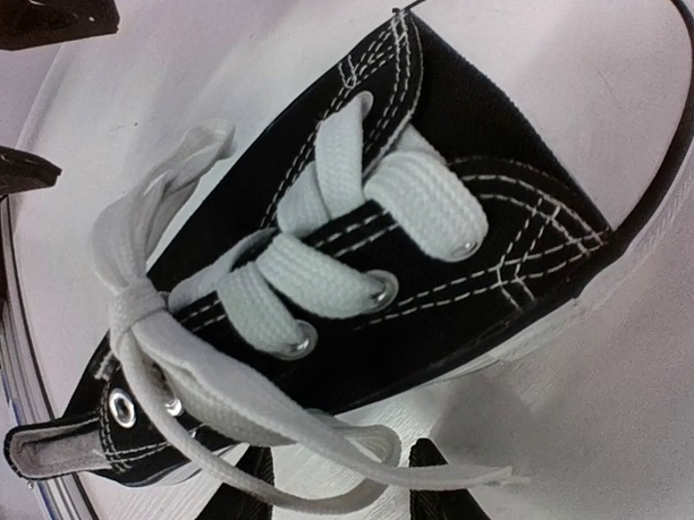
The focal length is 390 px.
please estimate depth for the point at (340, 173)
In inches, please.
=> The point at (340, 173) sits about 2.6 inches away.
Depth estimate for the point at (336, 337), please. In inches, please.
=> Estimated at 2.8 inches.
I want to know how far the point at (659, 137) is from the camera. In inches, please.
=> Roughly 1.9 inches from the viewpoint.
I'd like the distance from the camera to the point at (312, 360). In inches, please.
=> Depth: 2.9 inches.
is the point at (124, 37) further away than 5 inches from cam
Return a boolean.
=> true
